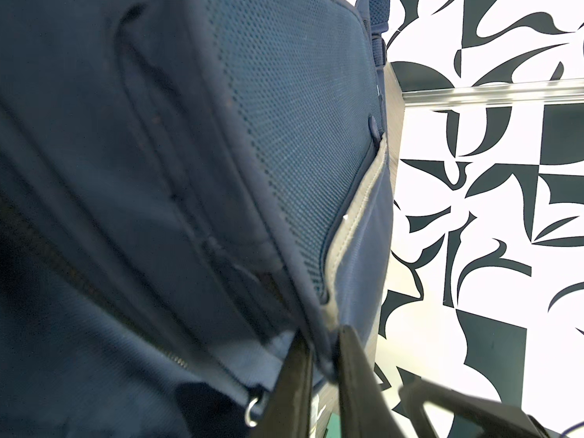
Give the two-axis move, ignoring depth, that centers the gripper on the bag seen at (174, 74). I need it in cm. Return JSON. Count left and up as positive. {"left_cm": 2.9, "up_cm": 8.4}
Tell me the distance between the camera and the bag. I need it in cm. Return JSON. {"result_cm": 5.3}
